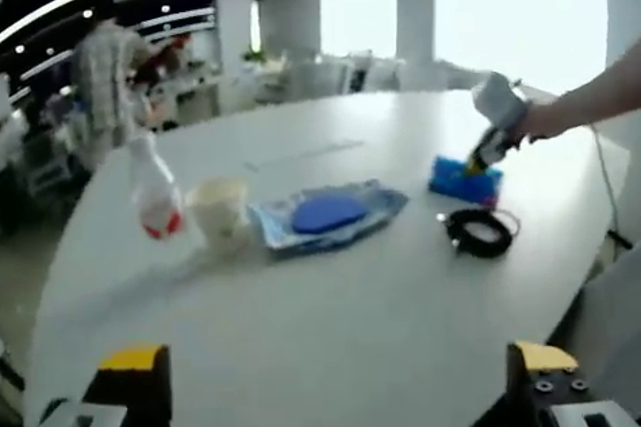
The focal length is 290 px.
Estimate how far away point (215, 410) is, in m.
0.19
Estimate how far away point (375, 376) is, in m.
0.22
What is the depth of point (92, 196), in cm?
52.1
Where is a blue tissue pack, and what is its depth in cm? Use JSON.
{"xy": [450, 180], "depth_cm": 46.2}
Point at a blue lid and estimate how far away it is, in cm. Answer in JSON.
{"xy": [325, 214], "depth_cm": 40.2}
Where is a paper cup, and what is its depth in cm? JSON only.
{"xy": [217, 202], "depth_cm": 30.2}
